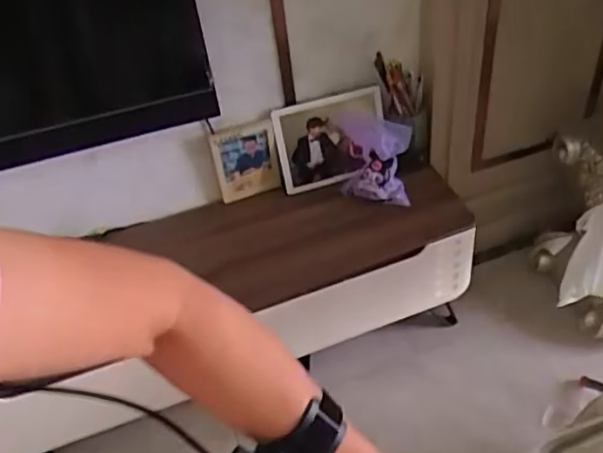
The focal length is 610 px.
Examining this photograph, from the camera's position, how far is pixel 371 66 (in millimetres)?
1476

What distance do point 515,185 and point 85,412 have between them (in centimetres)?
136.0

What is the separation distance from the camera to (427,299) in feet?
5.083

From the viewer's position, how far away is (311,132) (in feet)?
4.990

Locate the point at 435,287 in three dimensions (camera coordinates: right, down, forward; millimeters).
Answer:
(341, 153, 1536)

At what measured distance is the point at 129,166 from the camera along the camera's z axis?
1515 millimetres

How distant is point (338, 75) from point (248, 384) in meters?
1.211

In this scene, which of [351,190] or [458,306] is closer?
[351,190]

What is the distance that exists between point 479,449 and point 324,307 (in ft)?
1.843

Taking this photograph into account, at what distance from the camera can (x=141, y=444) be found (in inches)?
58.26

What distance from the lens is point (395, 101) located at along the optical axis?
147.3cm

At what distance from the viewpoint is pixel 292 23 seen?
4.428ft

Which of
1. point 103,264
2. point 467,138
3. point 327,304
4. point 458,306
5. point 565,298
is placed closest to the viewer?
point 103,264

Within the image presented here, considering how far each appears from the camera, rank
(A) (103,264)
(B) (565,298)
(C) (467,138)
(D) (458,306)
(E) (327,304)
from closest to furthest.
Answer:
1. (A) (103,264)
2. (B) (565,298)
3. (E) (327,304)
4. (D) (458,306)
5. (C) (467,138)

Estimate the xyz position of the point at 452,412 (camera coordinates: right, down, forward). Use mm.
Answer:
(403, 494, 1614)

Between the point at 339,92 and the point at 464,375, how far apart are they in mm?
842

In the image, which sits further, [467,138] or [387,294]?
[467,138]

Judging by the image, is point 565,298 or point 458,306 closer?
point 565,298

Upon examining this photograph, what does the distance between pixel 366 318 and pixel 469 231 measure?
0.331 m

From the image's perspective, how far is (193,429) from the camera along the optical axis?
58.57 inches

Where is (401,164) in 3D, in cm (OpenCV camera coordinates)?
(27.5, -17.1, 166.0)

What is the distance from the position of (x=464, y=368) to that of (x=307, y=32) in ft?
3.262

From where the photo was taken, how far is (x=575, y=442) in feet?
3.024
